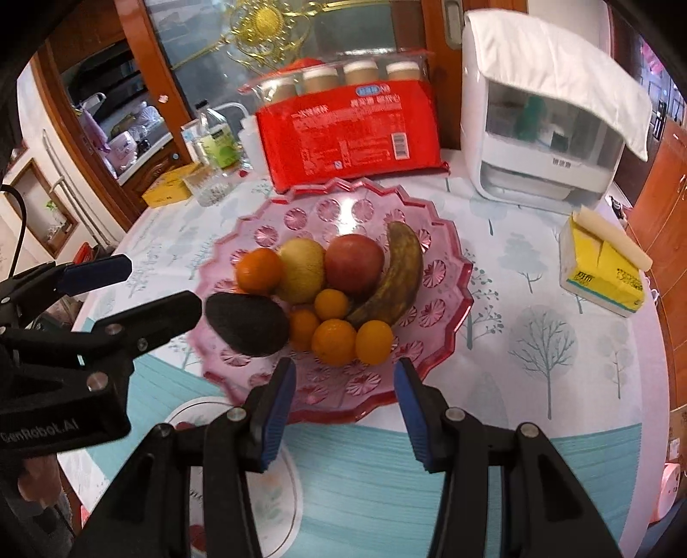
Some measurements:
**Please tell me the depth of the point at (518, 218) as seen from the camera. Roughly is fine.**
31 cm

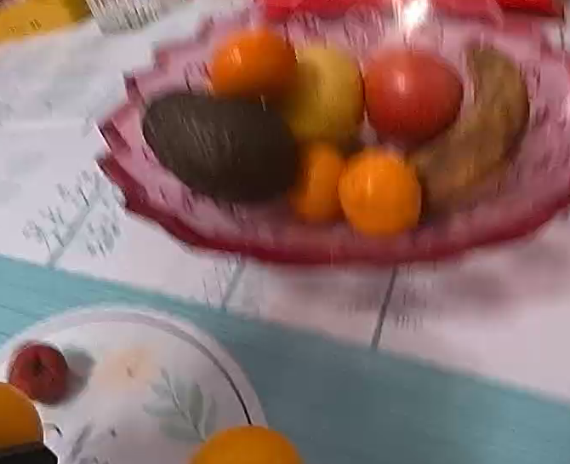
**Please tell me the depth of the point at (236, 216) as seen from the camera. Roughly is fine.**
26 cm

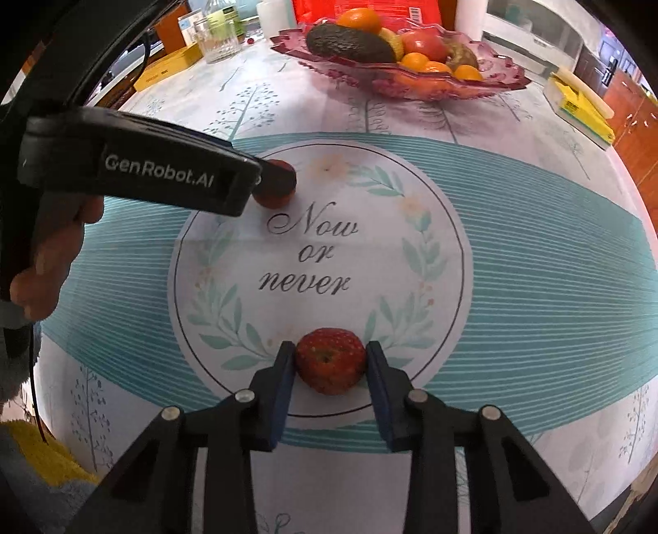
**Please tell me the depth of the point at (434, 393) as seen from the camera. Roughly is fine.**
12 cm

